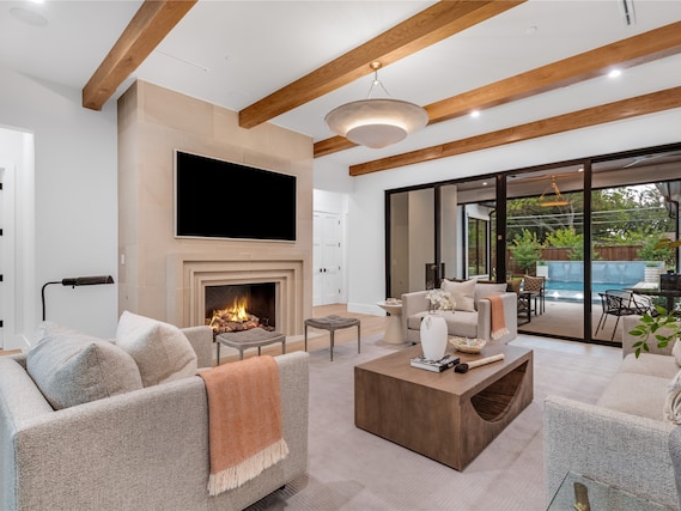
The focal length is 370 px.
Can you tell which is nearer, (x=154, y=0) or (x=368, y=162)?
(x=154, y=0)

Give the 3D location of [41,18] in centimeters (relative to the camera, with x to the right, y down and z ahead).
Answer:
(-226, -179, 283)

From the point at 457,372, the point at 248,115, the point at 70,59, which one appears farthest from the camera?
the point at 248,115

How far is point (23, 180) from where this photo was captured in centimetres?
431

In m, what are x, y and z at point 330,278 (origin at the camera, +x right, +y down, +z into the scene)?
(-0.22, 0.54, 8.76)

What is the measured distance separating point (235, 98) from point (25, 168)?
98.1 inches

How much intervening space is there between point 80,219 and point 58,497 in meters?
3.72

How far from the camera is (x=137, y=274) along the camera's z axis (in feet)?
12.6

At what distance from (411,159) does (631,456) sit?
215 inches

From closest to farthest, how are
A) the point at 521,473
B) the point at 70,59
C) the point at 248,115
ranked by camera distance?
the point at 521,473
the point at 70,59
the point at 248,115

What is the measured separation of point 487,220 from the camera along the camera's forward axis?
5.80 m

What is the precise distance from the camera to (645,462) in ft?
3.79

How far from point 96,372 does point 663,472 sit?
1875 millimetres

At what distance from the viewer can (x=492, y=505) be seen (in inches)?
66.0

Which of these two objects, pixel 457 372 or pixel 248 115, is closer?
pixel 457 372

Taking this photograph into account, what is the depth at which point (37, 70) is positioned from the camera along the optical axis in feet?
11.8

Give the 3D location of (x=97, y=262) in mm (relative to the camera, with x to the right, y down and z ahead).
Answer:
(-2673, 79, 4112)

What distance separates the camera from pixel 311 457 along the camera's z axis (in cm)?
209

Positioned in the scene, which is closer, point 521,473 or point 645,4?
point 521,473

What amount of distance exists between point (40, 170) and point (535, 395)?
5.09m

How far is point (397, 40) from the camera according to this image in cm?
274

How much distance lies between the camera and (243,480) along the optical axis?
4.73 feet

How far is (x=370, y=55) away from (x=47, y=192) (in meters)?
3.49
